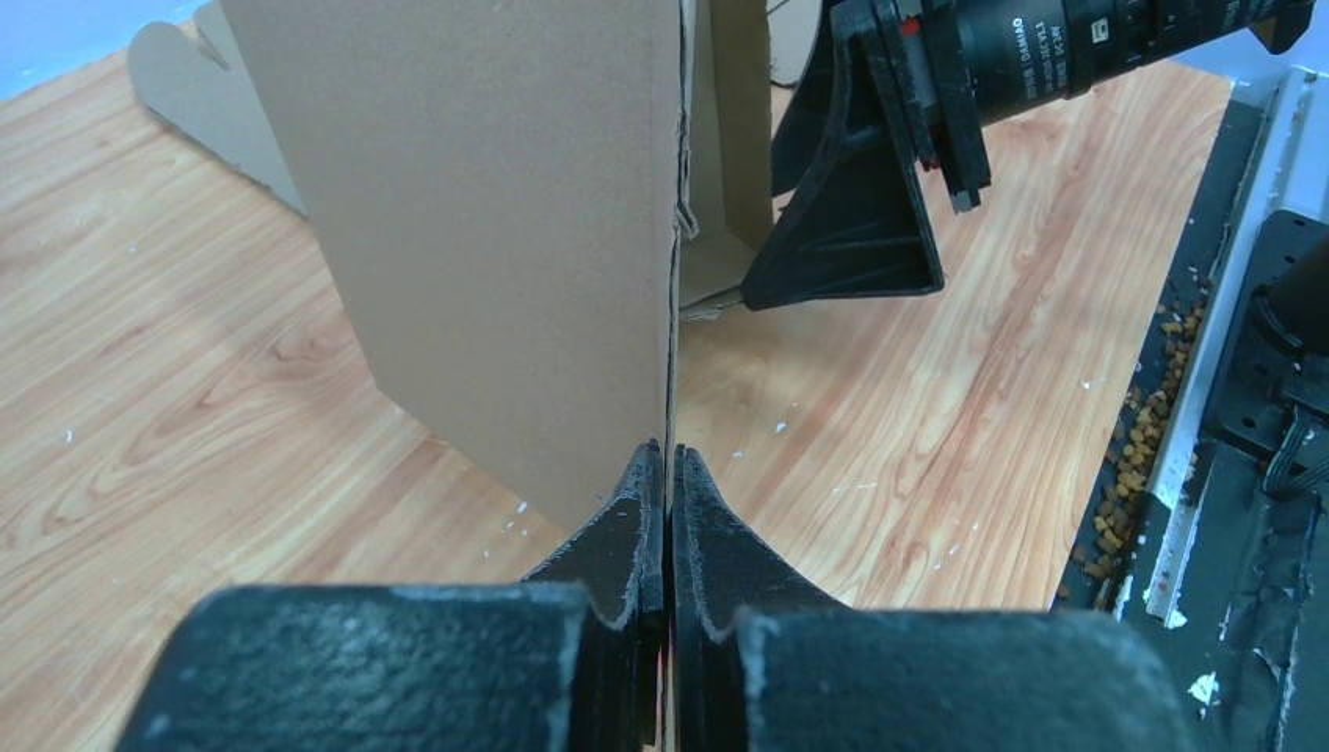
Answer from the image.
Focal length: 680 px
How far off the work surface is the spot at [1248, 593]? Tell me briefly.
Relative to the work surface, the height of the spot at [1248, 593] is 0.0cm.
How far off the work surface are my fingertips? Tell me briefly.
To bring its tips level with the work surface, the hand must descend 14.8cm.
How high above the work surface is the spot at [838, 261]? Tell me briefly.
The spot at [838, 261] is 9.8cm above the work surface.
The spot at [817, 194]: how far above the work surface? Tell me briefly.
Relative to the work surface, the height of the spot at [817, 194] is 12.5cm.
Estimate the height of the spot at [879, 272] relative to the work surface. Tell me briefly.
Relative to the work surface, the height of the spot at [879, 272] is 9.7cm.
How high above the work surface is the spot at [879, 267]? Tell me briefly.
The spot at [879, 267] is 9.9cm above the work surface.
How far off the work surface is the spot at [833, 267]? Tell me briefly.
The spot at [833, 267] is 9.4cm above the work surface.
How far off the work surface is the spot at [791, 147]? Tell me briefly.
Relative to the work surface, the height of the spot at [791, 147] is 7.8cm.
